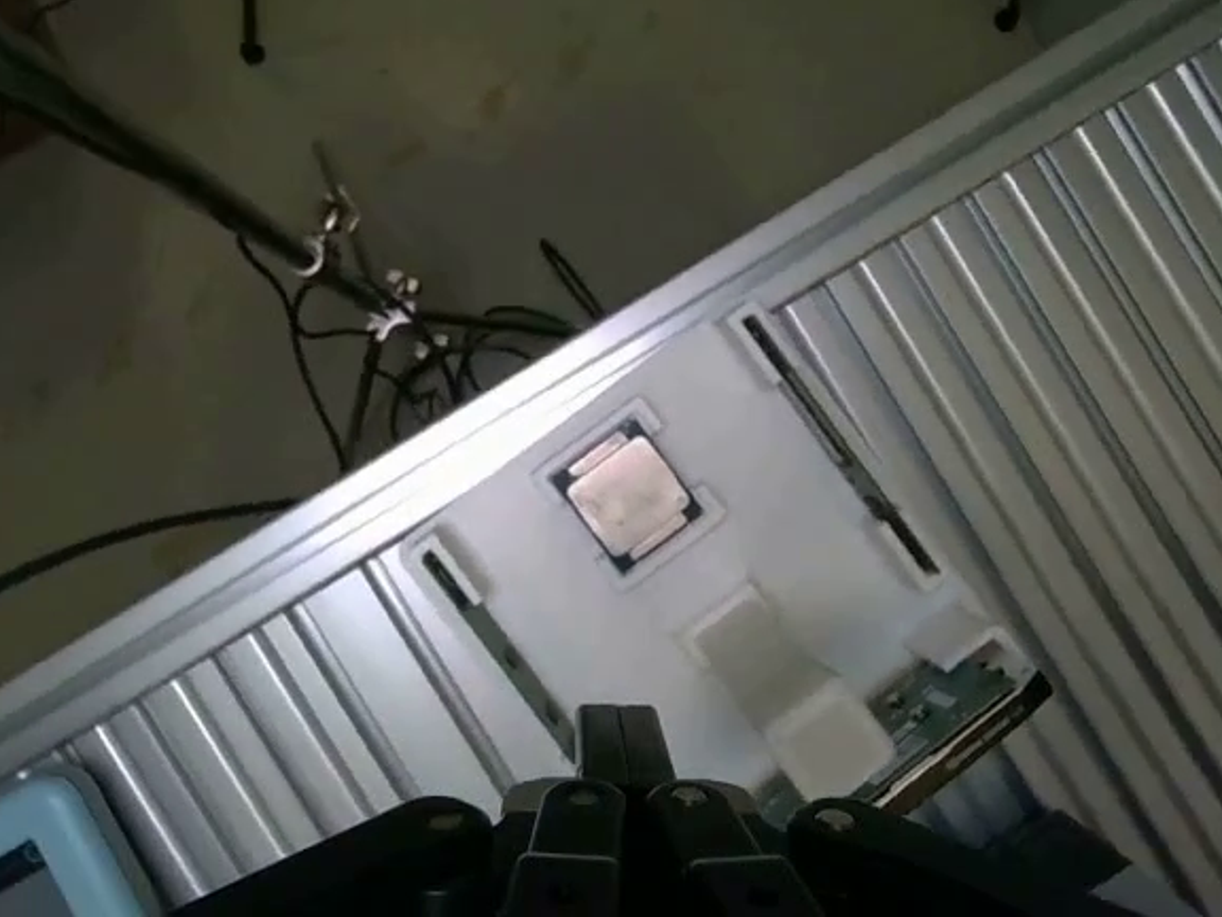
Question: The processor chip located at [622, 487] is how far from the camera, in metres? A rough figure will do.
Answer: 0.36 metres.

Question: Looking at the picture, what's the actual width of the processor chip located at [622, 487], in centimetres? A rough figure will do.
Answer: 4 centimetres.

